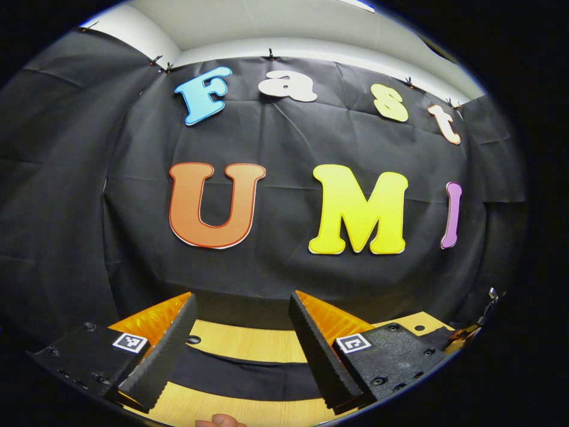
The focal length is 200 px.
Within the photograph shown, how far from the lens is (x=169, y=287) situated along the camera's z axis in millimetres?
492

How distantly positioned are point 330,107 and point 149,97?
724 millimetres

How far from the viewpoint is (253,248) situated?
1.704 ft

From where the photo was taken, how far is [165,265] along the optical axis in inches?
19.26

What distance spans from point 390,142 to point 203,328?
3.151ft

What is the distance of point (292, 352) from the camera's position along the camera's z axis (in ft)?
1.37

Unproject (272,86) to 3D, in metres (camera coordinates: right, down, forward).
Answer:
(-0.016, -0.540, 0.577)

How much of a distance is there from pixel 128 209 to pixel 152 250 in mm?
173

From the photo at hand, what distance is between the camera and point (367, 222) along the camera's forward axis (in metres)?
0.53

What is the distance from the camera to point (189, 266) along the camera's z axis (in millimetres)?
497

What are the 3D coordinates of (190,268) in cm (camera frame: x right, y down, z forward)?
(-27.2, 18.6, 49.7)

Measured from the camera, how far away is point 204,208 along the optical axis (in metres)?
0.52

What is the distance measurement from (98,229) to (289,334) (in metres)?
0.76

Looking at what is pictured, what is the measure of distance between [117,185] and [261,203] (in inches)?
19.46

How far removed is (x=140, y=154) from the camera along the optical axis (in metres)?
0.49

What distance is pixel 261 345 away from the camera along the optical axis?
1.450 ft

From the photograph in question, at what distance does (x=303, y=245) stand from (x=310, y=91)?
624mm

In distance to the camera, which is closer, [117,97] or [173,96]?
[117,97]

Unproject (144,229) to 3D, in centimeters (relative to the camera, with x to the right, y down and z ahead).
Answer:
(-42.9, 5.7, 47.9)
